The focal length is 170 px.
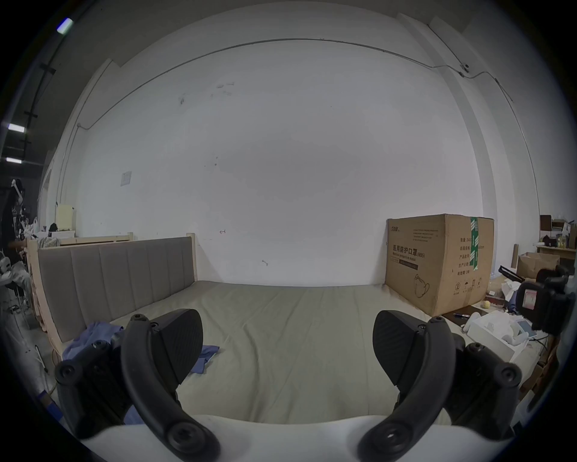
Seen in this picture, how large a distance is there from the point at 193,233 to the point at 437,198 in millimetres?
2120

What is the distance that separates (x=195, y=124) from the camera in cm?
126.0

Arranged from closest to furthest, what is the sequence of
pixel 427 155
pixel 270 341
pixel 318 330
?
1. pixel 270 341
2. pixel 318 330
3. pixel 427 155

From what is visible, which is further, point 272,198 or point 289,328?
point 272,198

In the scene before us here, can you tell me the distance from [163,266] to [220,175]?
2.629 feet

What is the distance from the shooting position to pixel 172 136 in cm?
127.9

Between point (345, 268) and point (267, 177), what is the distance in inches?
34.96

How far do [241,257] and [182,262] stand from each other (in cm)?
44.7

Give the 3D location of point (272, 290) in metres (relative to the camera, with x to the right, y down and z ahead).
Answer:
(-0.109, 0.398, 1.115)

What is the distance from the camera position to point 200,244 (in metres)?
1.270

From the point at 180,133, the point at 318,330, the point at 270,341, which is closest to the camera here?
the point at 270,341

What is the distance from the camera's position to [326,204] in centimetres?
119.9

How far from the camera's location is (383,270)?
1.176 meters

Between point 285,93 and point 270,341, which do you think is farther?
point 285,93

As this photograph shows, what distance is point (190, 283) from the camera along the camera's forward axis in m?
1.141

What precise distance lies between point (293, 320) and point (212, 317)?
0.378 metres

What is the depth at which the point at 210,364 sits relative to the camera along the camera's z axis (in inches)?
15.02

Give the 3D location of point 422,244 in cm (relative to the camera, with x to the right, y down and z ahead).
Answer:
(71.7, 6.7, 73.2)

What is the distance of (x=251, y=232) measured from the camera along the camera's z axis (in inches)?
48.84

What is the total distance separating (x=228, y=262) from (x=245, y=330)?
73.2cm

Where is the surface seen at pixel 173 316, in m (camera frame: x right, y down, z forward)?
(-0.059, 0.044, 0.067)

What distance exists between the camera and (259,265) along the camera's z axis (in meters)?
1.241

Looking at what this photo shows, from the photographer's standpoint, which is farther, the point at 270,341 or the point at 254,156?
the point at 254,156
